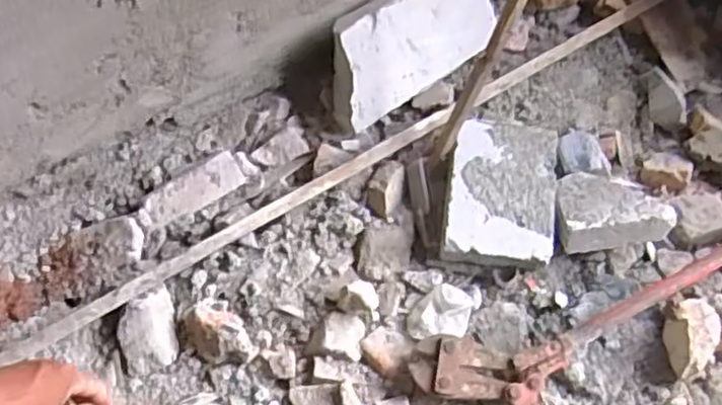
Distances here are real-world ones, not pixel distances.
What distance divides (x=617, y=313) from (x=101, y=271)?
0.91 m

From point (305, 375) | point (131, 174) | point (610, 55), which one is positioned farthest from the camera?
point (610, 55)

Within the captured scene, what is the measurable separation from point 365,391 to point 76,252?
0.58 metres

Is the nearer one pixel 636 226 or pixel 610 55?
pixel 636 226

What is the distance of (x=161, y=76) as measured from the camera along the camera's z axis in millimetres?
1216

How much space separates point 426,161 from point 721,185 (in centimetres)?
58.6

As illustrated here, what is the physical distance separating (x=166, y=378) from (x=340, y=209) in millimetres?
433

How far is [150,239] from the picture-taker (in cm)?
129.1

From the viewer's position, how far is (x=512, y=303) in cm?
126.6

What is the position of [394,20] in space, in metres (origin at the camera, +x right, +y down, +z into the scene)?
(0.064, -0.343, 1.309)

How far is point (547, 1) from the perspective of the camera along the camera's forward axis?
152.7cm

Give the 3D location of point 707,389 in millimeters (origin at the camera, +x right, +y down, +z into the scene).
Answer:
(591, 319, 1185)

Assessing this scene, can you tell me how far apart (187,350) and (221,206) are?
0.28 metres

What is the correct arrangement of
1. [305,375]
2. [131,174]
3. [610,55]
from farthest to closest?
[610,55] → [131,174] → [305,375]

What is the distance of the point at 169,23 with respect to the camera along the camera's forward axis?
113.3 centimetres

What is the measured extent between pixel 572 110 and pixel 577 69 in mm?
101

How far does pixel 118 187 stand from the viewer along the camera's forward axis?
1317 millimetres

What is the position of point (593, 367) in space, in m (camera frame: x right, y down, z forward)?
(0.396, 0.281, 1.183)

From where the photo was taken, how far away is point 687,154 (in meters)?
1.39

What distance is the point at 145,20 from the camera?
1100 millimetres

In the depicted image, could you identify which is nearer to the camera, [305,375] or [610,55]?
[305,375]

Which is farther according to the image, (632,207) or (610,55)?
(610,55)

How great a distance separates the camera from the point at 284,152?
1.36 m
